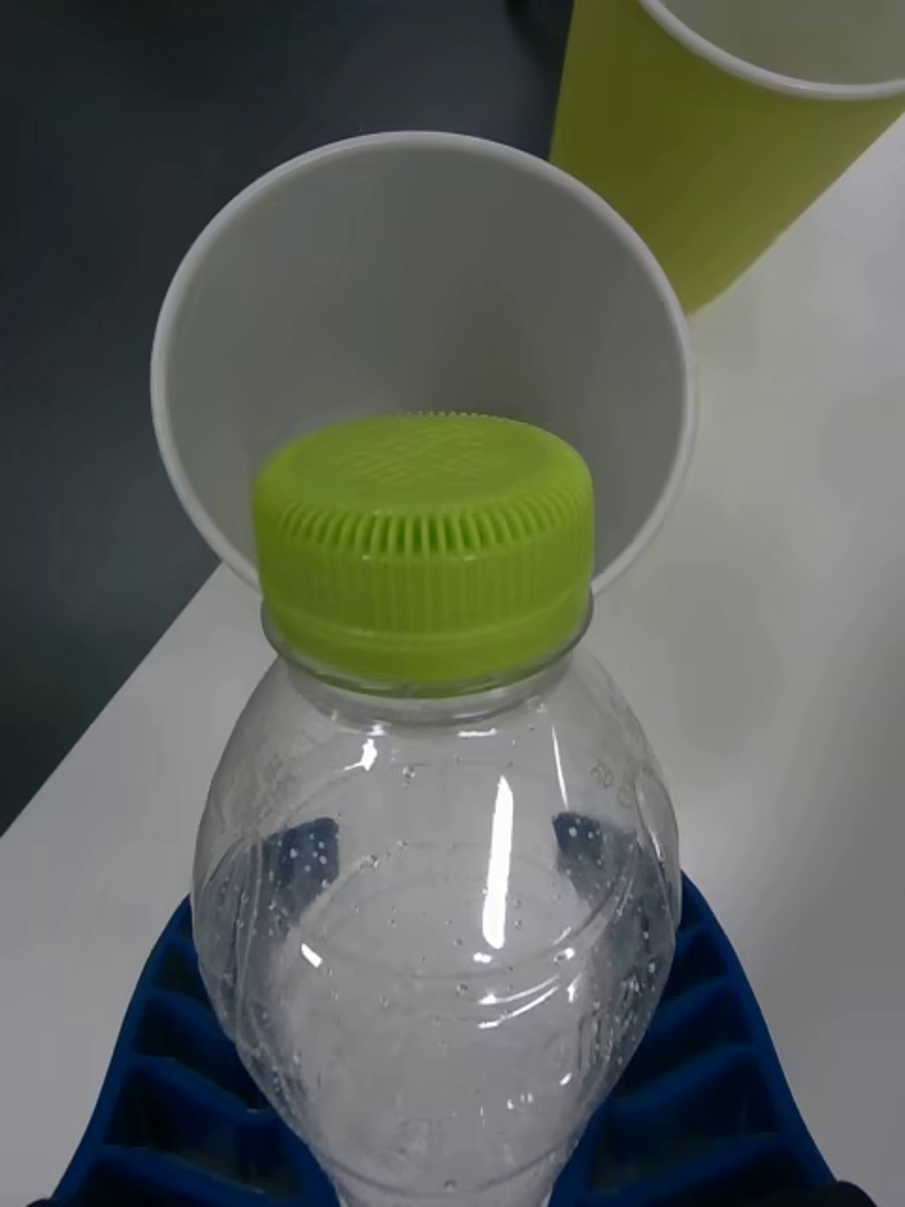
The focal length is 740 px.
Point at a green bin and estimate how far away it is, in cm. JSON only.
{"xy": [724, 161], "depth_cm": 36.7}
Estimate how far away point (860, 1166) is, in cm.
47.6
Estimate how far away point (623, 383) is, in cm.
33.3
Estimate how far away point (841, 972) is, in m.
0.491
